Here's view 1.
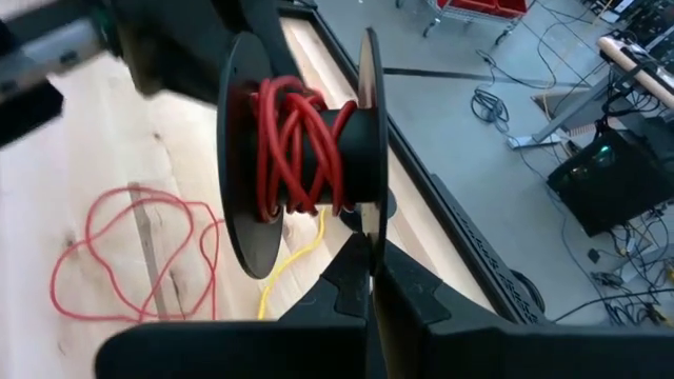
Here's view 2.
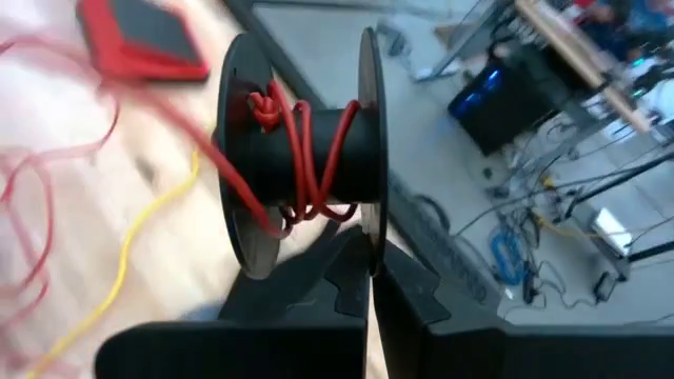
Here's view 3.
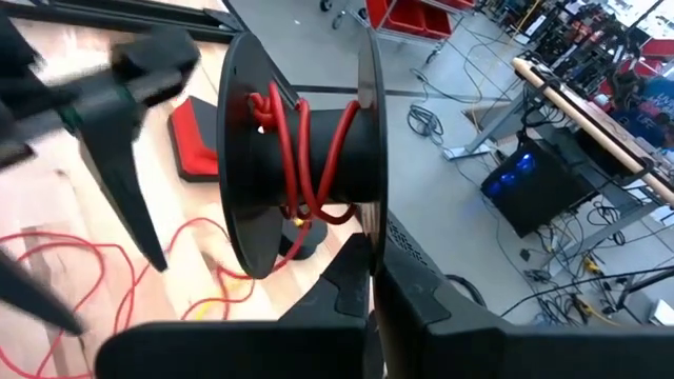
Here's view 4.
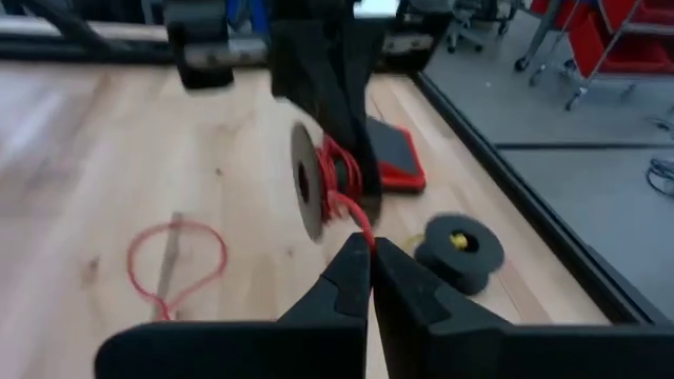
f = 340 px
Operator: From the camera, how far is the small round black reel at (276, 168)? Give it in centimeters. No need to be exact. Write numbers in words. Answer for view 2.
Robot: Ten centimetres
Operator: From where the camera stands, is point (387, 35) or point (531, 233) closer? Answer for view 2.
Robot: Point (531, 233)
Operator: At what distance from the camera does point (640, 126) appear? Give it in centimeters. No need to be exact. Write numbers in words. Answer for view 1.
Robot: One hundred ninety-seven centimetres
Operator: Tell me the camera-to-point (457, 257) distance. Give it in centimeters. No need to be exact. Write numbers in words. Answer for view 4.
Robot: Twenty-seven centimetres
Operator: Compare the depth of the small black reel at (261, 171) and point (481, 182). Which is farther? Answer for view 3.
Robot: Point (481, 182)
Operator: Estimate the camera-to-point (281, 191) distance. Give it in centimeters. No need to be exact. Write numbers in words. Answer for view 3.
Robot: Eleven centimetres
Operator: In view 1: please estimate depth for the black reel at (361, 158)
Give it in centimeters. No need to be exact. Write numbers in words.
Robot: Ten centimetres
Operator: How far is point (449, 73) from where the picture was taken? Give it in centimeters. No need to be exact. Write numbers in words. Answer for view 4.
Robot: Two hundred seventy-five centimetres
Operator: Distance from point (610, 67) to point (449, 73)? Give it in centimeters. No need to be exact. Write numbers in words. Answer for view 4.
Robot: One hundred nine centimetres
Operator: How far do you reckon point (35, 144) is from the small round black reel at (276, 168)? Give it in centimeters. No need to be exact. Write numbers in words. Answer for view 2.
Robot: Thirty centimetres
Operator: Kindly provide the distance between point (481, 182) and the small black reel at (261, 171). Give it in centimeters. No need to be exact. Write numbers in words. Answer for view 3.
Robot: Two hundred sixty-four centimetres
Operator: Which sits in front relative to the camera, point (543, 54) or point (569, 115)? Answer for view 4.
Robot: Point (569, 115)
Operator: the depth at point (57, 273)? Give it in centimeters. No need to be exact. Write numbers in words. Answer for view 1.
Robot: Twenty-seven centimetres
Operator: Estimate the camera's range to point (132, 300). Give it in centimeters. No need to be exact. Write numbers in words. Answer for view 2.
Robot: Twenty-six centimetres
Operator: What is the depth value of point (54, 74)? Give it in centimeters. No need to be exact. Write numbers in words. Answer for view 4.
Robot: Forty-eight centimetres
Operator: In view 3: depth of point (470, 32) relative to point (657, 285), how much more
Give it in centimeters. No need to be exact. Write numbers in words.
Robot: Two hundred seventy-nine centimetres
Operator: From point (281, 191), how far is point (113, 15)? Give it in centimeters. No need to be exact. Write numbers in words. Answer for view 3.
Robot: Fifty-eight centimetres
